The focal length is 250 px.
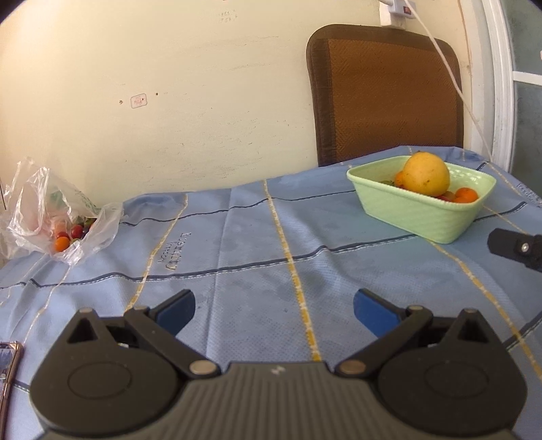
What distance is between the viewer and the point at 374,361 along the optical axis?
0.058 m

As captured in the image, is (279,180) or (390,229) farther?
(279,180)

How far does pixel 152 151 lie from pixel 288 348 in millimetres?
446

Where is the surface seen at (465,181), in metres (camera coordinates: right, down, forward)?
(0.285, -0.061, 0.289)

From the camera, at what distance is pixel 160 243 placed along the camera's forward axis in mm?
322

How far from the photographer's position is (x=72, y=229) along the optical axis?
0.387 m

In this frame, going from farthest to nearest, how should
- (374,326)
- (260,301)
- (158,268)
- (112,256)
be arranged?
(112,256) > (158,268) > (260,301) > (374,326)

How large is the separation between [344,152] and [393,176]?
136 millimetres

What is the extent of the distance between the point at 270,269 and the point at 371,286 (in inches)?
3.77

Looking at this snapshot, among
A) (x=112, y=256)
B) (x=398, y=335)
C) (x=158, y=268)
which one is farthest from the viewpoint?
(x=112, y=256)

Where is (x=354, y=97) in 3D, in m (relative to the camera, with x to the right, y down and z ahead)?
(0.155, -0.234, 0.422)

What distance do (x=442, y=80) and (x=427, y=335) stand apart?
1.925 feet

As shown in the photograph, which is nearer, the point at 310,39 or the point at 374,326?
the point at 374,326

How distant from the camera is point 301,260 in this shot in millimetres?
247

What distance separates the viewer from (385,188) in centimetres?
25.0

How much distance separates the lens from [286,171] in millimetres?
501

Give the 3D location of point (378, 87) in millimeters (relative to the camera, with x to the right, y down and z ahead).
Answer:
(206, -261, 413)

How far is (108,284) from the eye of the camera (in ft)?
0.779

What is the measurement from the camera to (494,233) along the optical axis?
5.05 inches

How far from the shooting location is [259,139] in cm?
46.8

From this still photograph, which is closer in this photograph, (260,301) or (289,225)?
(260,301)

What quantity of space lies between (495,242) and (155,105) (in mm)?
530

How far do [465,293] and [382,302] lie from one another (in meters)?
0.130
